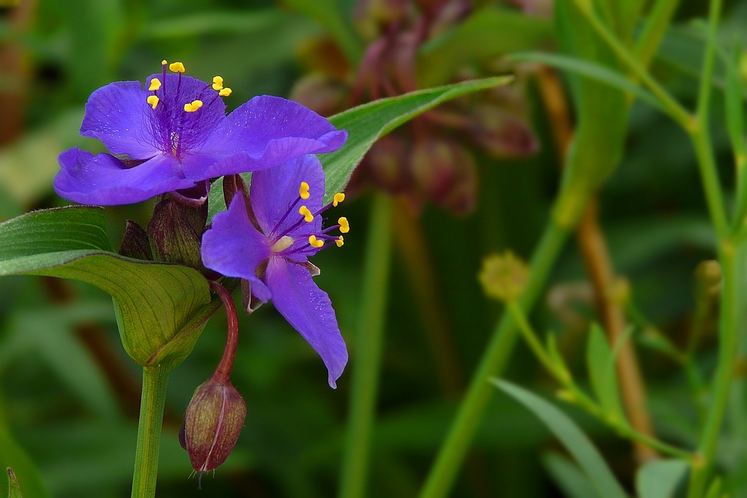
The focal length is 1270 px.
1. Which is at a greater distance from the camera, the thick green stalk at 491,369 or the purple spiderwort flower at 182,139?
the thick green stalk
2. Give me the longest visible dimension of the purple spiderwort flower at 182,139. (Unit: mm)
roughly 41 mm
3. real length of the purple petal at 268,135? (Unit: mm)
roughly 21 mm
